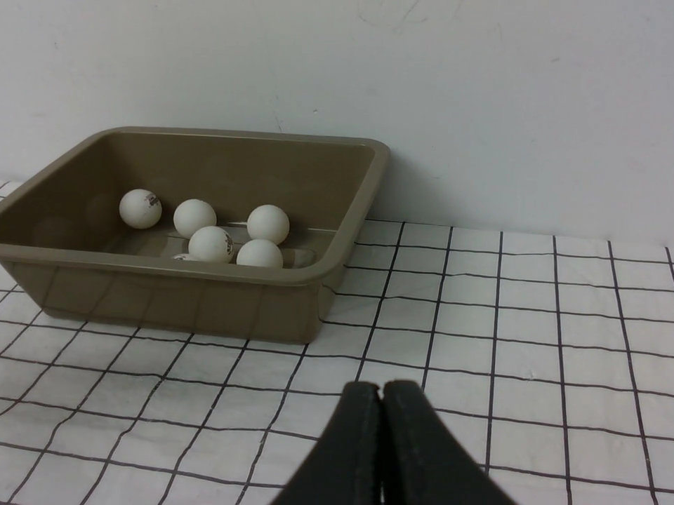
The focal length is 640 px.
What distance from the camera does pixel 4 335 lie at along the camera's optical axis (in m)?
0.543

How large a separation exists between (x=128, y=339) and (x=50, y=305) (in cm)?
7.4

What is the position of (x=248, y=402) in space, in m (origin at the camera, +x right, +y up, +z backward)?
(-0.063, -0.107, -0.454)

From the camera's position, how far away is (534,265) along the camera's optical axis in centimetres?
56.9

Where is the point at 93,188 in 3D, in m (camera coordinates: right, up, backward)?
(-0.232, 0.061, -0.619)

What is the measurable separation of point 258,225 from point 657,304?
0.351 metres

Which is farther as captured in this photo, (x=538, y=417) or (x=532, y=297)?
(x=532, y=297)

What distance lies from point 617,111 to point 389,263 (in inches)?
9.13

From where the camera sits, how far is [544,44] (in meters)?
0.509

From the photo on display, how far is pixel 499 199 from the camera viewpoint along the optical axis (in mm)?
597

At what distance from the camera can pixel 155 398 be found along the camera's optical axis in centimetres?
46.4

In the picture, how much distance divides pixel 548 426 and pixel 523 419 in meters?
0.016

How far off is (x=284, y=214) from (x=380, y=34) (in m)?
0.184

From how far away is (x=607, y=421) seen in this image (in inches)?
16.31

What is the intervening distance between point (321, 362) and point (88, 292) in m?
0.191

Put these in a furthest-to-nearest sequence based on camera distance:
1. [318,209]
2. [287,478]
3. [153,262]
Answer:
[318,209], [153,262], [287,478]

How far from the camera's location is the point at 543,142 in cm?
55.4

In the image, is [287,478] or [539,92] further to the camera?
[539,92]

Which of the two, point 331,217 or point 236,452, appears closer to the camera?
point 236,452

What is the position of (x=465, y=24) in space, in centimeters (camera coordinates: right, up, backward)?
(10.5, 18.5, -51.8)

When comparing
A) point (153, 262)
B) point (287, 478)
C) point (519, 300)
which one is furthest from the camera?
point (519, 300)

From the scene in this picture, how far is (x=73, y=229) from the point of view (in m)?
0.594

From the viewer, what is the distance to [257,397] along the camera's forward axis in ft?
1.501
